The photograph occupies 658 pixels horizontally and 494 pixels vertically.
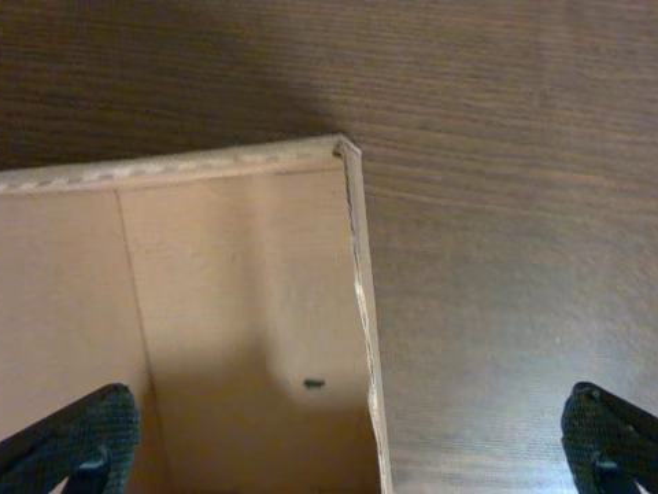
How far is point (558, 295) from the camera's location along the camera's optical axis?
220 mm

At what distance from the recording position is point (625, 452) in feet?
0.236

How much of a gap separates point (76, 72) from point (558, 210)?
25.5cm

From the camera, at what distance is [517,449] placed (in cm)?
23.6

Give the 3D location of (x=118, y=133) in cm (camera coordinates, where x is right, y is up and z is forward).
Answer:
(-10.9, 5.9, 23.7)

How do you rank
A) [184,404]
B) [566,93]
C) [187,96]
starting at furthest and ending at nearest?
[184,404]
[187,96]
[566,93]

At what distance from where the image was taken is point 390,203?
0.736ft

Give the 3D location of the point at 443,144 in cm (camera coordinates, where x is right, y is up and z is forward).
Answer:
(5.7, 5.0, 21.7)

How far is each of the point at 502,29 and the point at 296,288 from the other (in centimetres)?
16.2

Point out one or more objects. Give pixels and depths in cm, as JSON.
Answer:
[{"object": "table", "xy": [573, 163], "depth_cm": 21.0}, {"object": "open container", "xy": [230, 275], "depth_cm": 24.0}]

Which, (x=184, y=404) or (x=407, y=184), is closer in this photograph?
(x=407, y=184)

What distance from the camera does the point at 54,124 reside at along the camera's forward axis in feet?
0.790

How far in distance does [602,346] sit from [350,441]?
14.4 cm

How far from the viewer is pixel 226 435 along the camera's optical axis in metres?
0.256

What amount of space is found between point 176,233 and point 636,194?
0.235m

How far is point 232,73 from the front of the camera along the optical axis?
0.224m

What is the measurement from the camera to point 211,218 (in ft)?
0.778

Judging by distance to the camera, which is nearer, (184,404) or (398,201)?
(398,201)
